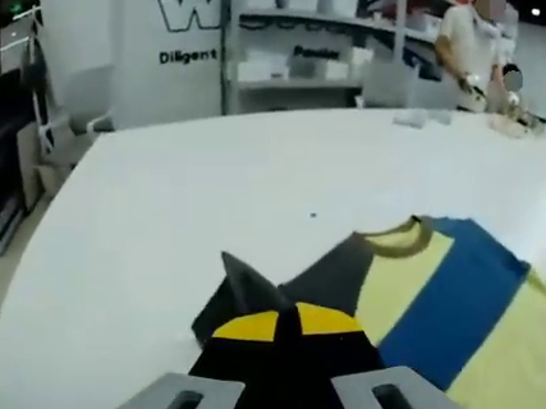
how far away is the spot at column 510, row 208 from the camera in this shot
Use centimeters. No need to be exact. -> 41 cm
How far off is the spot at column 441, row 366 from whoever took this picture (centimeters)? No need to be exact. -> 19 cm
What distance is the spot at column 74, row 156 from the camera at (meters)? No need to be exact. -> 1.46 m
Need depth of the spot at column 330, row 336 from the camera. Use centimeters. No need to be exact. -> 8 cm
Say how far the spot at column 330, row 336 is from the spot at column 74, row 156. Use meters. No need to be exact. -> 1.97 m
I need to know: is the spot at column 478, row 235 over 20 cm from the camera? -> yes
